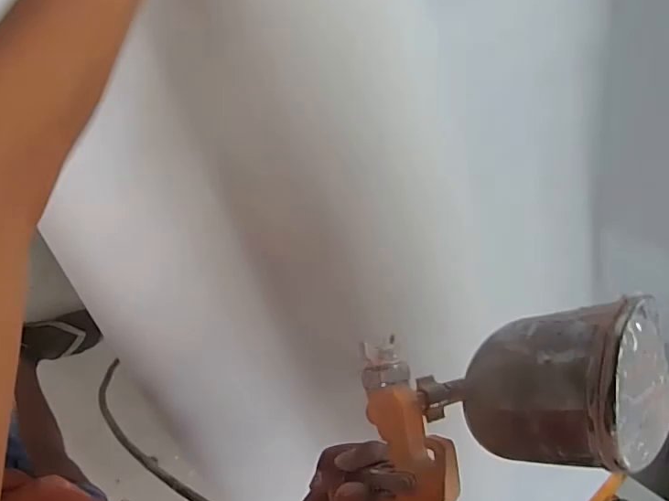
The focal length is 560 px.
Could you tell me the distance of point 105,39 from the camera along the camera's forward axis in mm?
269

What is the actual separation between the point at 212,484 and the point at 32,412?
1.194 feet

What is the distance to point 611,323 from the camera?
217 millimetres

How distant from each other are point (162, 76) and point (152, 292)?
234 mm

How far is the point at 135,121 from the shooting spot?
1.516 ft

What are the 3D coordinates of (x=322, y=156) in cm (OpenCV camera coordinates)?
(-0.9, -7.3, 43.8)

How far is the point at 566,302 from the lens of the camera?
68.3cm

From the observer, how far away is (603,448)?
0.21 metres

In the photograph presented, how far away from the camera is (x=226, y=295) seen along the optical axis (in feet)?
1.77

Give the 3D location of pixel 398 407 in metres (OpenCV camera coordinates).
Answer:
(0.037, 0.081, 0.286)

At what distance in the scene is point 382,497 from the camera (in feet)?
0.97

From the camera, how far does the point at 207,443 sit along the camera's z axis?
681mm

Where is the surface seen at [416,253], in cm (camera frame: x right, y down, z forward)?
(7.2, 0.4, 48.5)

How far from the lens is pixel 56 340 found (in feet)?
3.66
